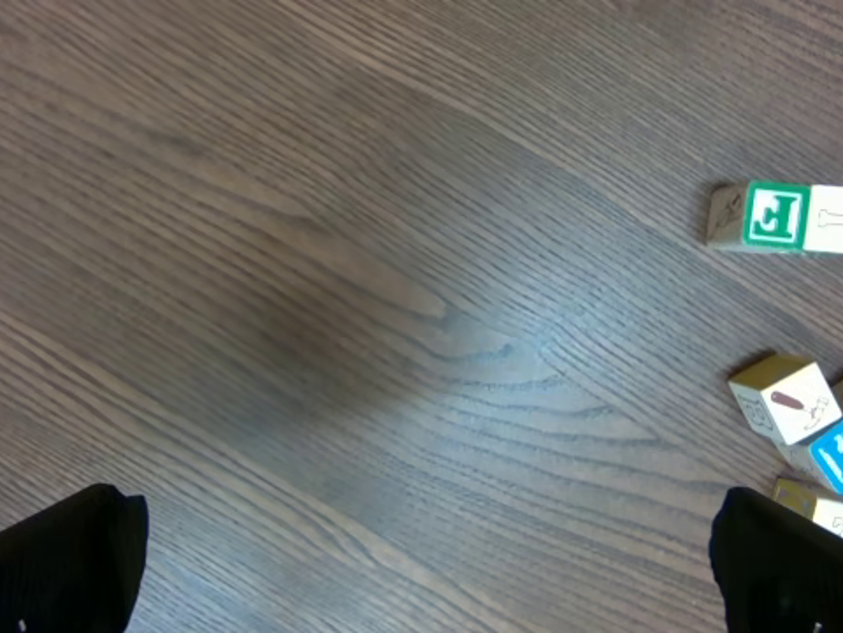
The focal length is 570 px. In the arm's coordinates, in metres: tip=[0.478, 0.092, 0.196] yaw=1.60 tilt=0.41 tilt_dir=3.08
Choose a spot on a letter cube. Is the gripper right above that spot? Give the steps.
Letter cube: at (770, 217)
Going straight down, the gripper lands at: (391, 366)
Error right in the picture ≈ 0.174 m
Error up in the picture ≈ 0.076 m
Picture right, in the arm's axes = (cos(yaw), sin(yaw)) = (cos(1.60), sin(1.60)) = (-0.029, 1.000)
Picture up, in the arm's axes = (-sin(yaw), cos(yaw)) = (-1.000, -0.029)
Move = error right * picture right + error up * picture up = 0.174 * (-0.029, 1.000) + 0.076 * (-1.000, -0.029) = (-0.081, 0.172) m
New position = tip + move = (0.478, 0.092) + (-0.081, 0.172) = (0.397, 0.264) m
Distance to move = sqrt((-0.081)^2 + 0.172^2) = 0.190 m
Lined up (within 0.02 m)? 0.190 >= 0.02, so no
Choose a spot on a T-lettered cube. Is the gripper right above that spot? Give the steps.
T-lettered cube: at (782, 389)
Going straight down, the gripper lands at: (391, 366)
Error right in the picture ≈ 0.186 m
Error up in the picture ≈ -0.005 m
Picture right, in the arm's axes = (cos(yaw), sin(yaw)) = (cos(1.60), sin(1.60)) = (-0.029, 1.000)
Picture up, in the arm's axes = (-sin(yaw), cos(yaw)) = (-1.000, -0.029)
Move = error right * picture right + error up * picture up = 0.186 * (-0.029, 1.000) + (-0.005) * (-1.000, -0.029) = (0.000, 0.186) m
New position = tip + move = (0.478, 0.092) + (0.000, 0.186) = (0.478, 0.278) m
Distance to move = sqrt(0.000^2 + 0.186^2) = 0.186 m
Lined up (within 0.02 m)? 0.186 >= 0.02, so no
